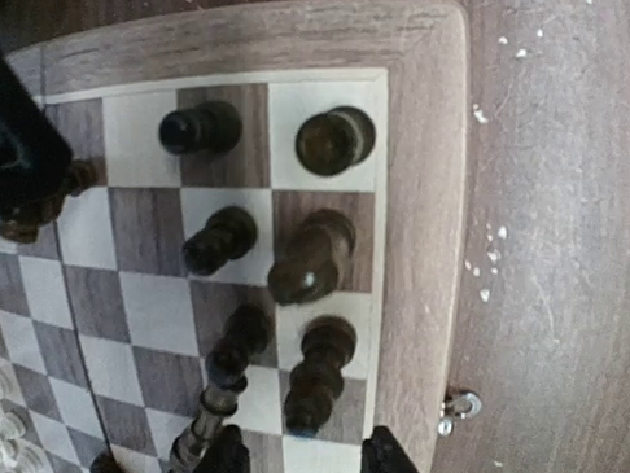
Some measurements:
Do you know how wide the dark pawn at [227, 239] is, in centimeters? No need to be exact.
1 centimeter
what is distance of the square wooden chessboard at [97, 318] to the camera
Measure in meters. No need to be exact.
0.16 meters
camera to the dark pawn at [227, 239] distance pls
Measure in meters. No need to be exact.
0.11 meters
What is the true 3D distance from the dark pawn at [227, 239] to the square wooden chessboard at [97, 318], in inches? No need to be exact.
3 inches
